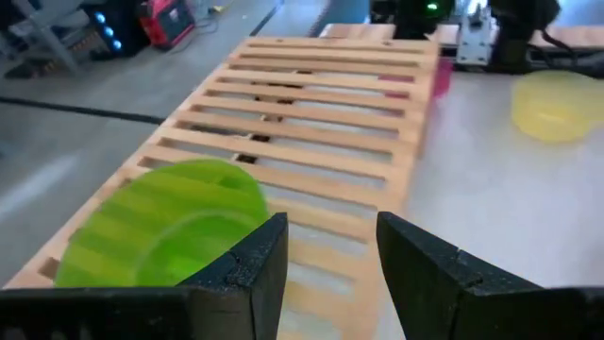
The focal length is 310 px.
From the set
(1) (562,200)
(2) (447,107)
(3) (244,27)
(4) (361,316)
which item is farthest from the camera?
(3) (244,27)

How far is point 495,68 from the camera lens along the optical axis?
0.581 meters

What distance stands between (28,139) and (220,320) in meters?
3.028

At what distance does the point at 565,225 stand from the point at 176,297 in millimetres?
474

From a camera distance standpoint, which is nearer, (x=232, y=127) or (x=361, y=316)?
(x=361, y=316)

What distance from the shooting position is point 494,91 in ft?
1.849

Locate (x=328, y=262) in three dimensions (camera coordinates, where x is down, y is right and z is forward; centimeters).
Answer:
(5.8, 1.6, 19.7)

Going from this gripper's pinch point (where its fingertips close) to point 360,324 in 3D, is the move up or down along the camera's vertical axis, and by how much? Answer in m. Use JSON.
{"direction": "down", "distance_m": 0.065}

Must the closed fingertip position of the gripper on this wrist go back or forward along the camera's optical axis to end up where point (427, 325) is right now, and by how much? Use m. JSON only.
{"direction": "back", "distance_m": 0.038}

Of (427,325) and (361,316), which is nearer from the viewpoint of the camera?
(427,325)

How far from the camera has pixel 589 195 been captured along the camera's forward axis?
38.9 centimetres

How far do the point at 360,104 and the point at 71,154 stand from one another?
2.379 metres

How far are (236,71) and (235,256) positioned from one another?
1.185ft

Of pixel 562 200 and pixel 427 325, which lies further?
pixel 562 200

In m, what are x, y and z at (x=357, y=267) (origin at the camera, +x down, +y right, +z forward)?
(0.060, 0.033, 0.191)

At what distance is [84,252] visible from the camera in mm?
214

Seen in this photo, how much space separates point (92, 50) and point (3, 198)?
193.4cm

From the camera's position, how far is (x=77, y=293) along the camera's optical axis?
35 mm

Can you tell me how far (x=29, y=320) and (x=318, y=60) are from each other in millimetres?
385

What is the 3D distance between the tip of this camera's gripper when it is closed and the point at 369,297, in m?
0.092

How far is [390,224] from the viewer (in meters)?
0.093

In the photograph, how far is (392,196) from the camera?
222mm

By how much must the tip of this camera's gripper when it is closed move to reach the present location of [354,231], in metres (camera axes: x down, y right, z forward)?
(0.021, 0.024, 0.099)

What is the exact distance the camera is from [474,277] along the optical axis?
0.061 metres

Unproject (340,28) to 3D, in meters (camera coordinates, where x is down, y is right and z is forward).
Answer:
(-0.381, 0.094, 0.808)

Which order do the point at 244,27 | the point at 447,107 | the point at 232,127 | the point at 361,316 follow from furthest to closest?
the point at 244,27 → the point at 447,107 → the point at 232,127 → the point at 361,316

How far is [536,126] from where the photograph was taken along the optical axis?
0.472 metres
